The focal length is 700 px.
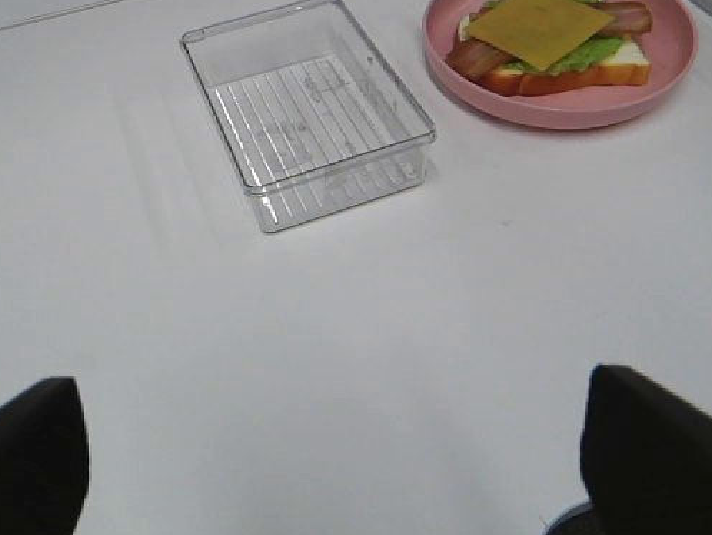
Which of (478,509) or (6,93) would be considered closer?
(478,509)

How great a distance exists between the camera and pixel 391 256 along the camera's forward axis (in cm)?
46.0

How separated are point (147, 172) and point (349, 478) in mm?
276

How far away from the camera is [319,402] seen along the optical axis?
0.397 metres

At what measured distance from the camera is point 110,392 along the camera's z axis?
404 millimetres

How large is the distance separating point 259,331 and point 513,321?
0.153 meters

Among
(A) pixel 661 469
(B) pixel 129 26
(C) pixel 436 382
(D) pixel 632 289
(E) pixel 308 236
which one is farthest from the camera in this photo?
(B) pixel 129 26

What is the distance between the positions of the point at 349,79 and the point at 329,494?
34.2 centimetres

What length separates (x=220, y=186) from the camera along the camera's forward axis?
0.504m

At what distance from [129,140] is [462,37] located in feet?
0.910

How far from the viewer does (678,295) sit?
435 mm

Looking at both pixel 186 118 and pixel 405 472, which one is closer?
pixel 405 472

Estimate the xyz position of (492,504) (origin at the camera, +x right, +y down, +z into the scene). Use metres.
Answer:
(0.067, 0.117, 0.361)

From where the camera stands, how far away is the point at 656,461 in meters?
0.100

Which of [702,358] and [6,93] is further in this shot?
[6,93]

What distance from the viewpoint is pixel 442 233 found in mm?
471

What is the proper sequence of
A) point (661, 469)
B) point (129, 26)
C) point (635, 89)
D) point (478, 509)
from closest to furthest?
point (661, 469)
point (478, 509)
point (635, 89)
point (129, 26)

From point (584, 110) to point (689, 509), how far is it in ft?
1.473

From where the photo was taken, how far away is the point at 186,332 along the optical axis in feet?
1.404

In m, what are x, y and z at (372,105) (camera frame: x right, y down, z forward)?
(0.013, -0.128, 0.552)

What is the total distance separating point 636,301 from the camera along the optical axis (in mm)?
433

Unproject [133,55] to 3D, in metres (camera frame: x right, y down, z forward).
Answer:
(-0.195, -0.187, 0.608)

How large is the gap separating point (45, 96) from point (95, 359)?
272mm
